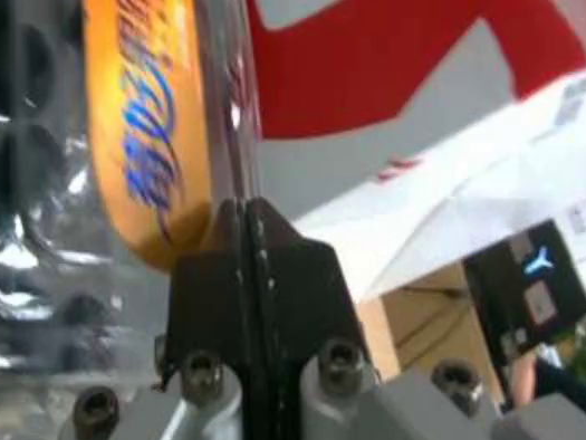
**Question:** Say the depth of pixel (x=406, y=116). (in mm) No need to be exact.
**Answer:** 250

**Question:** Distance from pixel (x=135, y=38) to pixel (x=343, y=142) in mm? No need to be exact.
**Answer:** 142

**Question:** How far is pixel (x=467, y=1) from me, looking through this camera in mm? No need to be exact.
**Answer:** 245

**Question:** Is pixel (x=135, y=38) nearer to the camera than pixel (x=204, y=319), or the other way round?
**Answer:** pixel (x=204, y=319)

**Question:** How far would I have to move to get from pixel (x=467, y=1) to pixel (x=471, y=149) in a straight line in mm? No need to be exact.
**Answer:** 50

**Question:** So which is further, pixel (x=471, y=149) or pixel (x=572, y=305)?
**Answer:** pixel (x=572, y=305)

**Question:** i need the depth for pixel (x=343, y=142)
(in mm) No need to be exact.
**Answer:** 258

